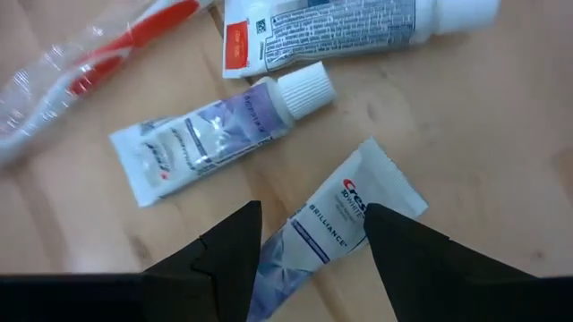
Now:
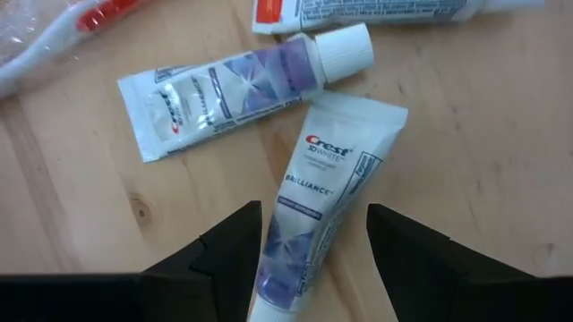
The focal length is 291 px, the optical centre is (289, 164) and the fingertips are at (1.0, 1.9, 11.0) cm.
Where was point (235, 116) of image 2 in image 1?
[214, 160]
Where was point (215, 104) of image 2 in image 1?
[195, 150]
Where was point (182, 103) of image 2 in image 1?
[166, 151]
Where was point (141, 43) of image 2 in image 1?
[127, 99]
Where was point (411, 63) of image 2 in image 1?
[377, 87]
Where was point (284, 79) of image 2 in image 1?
[252, 122]
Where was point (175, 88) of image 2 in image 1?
[158, 139]
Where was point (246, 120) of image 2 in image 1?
[225, 161]
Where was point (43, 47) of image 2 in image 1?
[41, 116]
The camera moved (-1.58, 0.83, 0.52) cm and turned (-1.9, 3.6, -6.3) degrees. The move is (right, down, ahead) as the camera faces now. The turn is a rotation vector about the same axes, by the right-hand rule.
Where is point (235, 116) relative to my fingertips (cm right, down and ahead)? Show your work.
Match in image 1: (214, 160)
Lens distortion: small
With the camera's turn undone = (214, 160) rotated by (1.9, -3.6, 6.3) degrees = (196, 141)
Parallax in x = 196 − 235 = -39 px
Pixels from centre = 196 − 289 = -93 px
Depth = (focal length × move right − pixels from centre × move ahead) / parallax = (291 × (-1.58) − (-93) × 0.52) / (-39) = (-459.78 − (-48.36)) / (-39) = -411.42 / (-39) = 10.5 cm
Right of the camera = (x − centre x) × depth / focal length = (235 − 289) × 10.5 / 291 = -1.9 cm
Down from the camera = (y − centre y) × depth / focal length = (116 − 164) × 10.5 / 291 = -1.7 cm
Offset = (right, down, depth) − fingertips = (-1.9, -1.7, 10.5) − (1.0, 1.9, 11.0) = (-2.9, -3.6, -0.5) cm
Would the fingertips close on that exact spot? no
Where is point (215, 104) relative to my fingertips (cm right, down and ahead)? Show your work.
Match in image 1: (195, 150)
Lens distortion: small
With the camera's turn undone = (195, 150) rotated by (1.9, -3.6, 6.3) degrees = (177, 128)
Parallax in x = 177 − 215 = -38 px
Pixels from centre = 177 − 289 = -112 px
Depth = (focal length × move right − pixels from centre × move ahead) / parallax = (291 × (-1.58) − (-112) × 0.52) / (-38) = (-459.78 − (-58.24)) / (-38) = -401.54 / (-38) = 10.6 cm
Right of the camera = (x − centre x) × depth / focal length = (215 − 289) × 10.6 / 291 = -2.7 cm
Down from the camera = (y − centre y) × depth / focal length = (104 − 164) × 10.6 / 291 = -2.2 cm
Offset = (right, down, depth) − fingertips = (-2.7, -2.2, 10.6) − (1.0, 1.9, 11.0) = (-3.7, -4.1, -0.4) cm
Would the fingertips close on that exact spot? no
